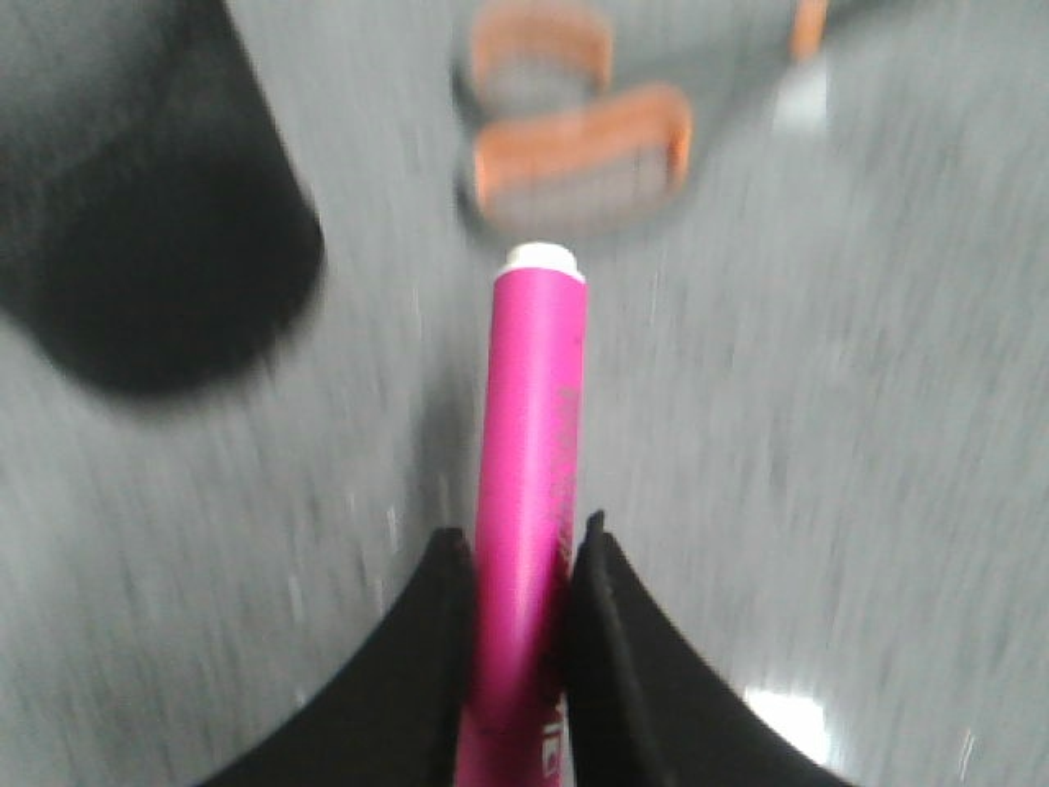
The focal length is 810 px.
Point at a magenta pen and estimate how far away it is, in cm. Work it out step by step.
Pixel: (512, 730)
Endpoints: (477, 513), (572, 519)
Span in pixels = sqrt((572 - 477)^2 + (519 - 513)^2) = 95 px
Actual span ≈ 1.3 cm
Distance from the camera = focal length * actual span / span in pixels = 810 * 1.3 / 95 = 11.1 cm
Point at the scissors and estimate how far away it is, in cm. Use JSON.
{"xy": [587, 143], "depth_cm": 24.7}
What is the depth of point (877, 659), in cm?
19.7
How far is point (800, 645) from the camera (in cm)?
19.8
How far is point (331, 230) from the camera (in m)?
0.248
